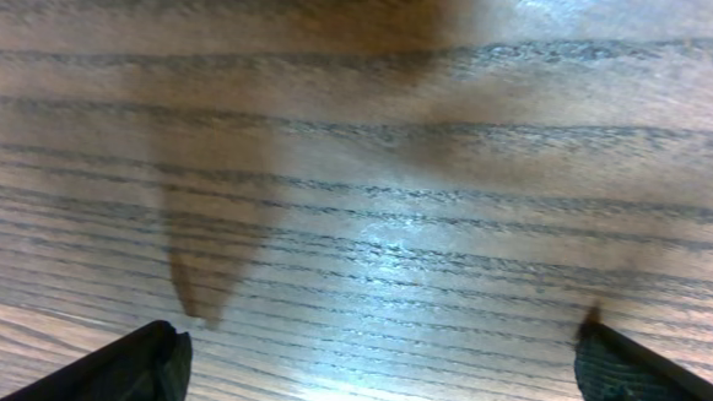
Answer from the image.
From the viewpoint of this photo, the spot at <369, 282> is 3.6 in away.
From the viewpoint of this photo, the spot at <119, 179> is 3.2 in away.
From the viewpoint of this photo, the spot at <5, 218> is 3.6 in away.
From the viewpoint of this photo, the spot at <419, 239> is 3.3 in away.
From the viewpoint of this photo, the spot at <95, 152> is 3.1 in away.
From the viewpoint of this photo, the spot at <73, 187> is 3.3 in away.
